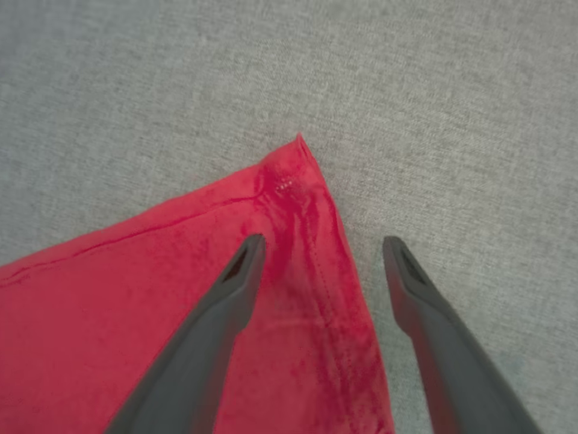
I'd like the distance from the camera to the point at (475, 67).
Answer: 11.6 cm.
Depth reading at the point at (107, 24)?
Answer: That's 13.4 cm.
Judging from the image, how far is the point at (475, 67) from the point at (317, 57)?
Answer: About 6.6 cm apart.
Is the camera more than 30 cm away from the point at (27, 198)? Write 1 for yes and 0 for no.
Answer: 0
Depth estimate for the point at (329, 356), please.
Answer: It's 11.9 cm away.
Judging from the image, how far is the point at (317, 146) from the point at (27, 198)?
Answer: Roughly 13.2 cm.
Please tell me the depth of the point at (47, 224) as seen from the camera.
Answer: Somewhere near 13.7 cm.
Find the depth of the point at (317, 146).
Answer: Maybe 12.1 cm.
